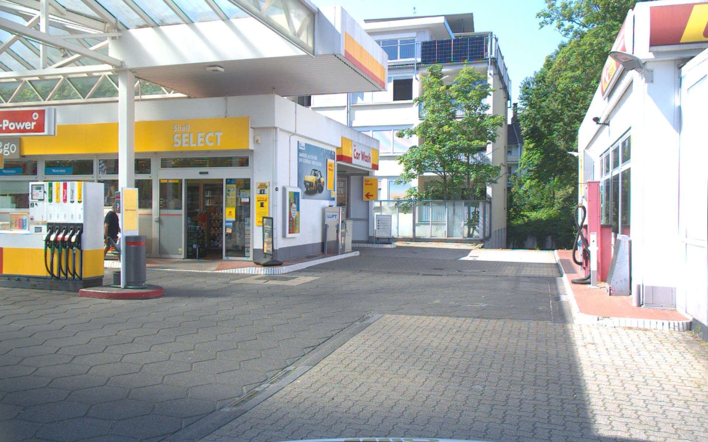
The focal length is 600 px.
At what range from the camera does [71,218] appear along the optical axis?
431 inches

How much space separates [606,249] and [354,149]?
1113 cm

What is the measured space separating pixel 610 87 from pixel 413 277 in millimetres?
5612

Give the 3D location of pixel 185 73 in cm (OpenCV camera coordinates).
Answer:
(-471, -372, 1611)

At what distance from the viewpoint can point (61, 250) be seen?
10923 mm

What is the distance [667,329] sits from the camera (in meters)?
7.94

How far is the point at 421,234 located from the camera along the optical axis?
32990 mm

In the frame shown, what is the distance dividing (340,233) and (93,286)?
30.5 feet

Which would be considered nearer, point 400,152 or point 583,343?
point 583,343

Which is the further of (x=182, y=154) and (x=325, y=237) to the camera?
(x=325, y=237)

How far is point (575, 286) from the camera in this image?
11.5 metres

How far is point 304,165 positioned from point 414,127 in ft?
53.7

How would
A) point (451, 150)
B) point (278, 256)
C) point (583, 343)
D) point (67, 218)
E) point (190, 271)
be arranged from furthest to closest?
point (451, 150) > point (278, 256) > point (190, 271) > point (67, 218) > point (583, 343)

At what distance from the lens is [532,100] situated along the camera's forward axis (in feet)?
136

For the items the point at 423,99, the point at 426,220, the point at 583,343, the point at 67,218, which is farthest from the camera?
the point at 426,220

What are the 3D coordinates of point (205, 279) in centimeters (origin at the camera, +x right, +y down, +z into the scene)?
(-337, 130, 1300)

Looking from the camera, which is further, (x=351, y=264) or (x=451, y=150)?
(x=451, y=150)

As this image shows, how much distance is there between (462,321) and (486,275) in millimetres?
6315

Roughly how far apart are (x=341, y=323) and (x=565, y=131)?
35.3 metres

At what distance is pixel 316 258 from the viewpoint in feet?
55.3

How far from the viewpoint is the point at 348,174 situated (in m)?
25.6

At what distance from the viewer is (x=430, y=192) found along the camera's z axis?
30.5 metres

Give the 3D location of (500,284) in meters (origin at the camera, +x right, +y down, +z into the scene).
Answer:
(2.91, 1.33, 12.33)
